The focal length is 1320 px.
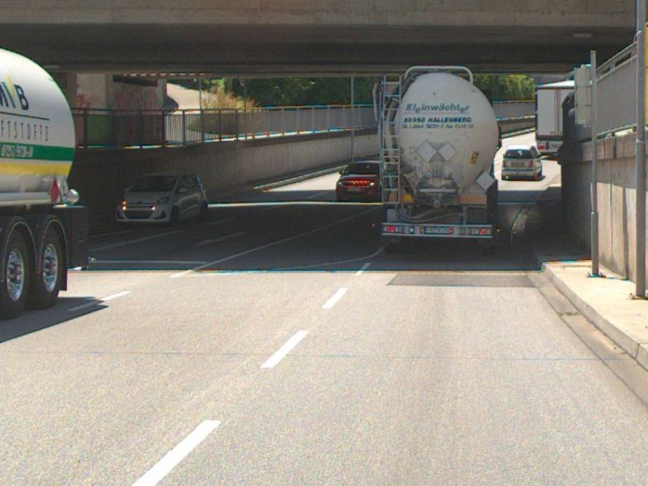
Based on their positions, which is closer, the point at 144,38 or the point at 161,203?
the point at 144,38

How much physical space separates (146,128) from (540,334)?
33.5 meters

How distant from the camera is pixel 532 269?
25189 millimetres

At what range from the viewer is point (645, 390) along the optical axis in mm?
10737

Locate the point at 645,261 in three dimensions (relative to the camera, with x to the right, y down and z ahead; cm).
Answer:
(428, 24, 1724)

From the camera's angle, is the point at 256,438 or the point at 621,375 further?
the point at 621,375

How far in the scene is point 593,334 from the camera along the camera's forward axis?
14.9 m

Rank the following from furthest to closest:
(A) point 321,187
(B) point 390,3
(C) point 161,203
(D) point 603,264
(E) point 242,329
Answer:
(A) point 321,187
(C) point 161,203
(B) point 390,3
(D) point 603,264
(E) point 242,329

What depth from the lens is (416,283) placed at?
22371mm

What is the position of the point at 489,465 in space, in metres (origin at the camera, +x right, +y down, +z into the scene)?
(0.97, 1.25, 7.75)

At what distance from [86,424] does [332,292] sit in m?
11.3

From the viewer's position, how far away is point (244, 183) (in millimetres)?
57949

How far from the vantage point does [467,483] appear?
730 centimetres

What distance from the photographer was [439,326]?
51.9 feet

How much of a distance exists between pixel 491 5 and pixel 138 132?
1910cm

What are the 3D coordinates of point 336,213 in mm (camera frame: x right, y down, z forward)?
(431, -952, 44887)

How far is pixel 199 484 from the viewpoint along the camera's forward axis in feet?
24.2

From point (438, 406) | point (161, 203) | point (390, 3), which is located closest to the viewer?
point (438, 406)

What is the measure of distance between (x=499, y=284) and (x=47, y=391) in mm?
12201

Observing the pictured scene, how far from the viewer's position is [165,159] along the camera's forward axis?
48.3 metres

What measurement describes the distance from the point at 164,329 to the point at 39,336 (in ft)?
4.54

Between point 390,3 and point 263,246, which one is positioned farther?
point 263,246

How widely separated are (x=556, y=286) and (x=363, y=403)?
1183cm
